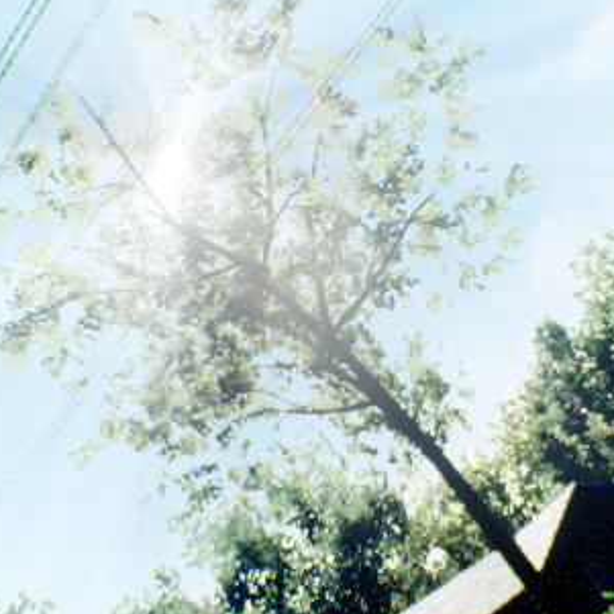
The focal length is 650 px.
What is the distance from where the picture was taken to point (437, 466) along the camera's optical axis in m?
20.6

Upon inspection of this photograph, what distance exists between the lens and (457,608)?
30003 millimetres

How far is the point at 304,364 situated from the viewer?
25.3 meters

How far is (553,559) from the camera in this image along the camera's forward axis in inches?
1248

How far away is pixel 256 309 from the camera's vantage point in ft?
67.6

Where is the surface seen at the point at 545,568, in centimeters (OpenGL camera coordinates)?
(1100, -1150, -3121)

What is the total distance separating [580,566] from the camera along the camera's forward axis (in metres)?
32.1

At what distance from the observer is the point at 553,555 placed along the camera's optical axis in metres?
31.9

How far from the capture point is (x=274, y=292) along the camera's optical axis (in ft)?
68.6

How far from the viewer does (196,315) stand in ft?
67.8

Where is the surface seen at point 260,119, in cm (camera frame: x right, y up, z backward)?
(-136, 576, -1908)
